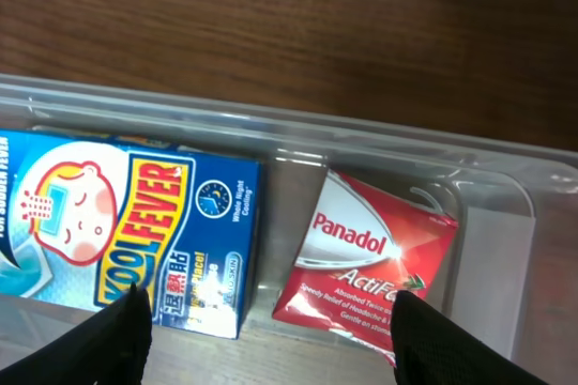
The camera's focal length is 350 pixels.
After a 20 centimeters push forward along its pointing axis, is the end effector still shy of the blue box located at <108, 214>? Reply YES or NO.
NO
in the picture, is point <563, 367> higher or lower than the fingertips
Lower
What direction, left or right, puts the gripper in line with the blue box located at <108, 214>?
Left
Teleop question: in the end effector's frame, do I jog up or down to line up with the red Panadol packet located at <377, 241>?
Down
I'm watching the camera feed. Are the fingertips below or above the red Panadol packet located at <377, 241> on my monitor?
Below
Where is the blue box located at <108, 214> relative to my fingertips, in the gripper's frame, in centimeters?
Left 9.5 centimeters, down 2.5 centimeters and forward 10.5 centimeters
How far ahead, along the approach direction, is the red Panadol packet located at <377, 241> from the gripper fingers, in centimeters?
Approximately 8.8 centimeters
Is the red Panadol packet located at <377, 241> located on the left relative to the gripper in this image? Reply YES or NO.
NO
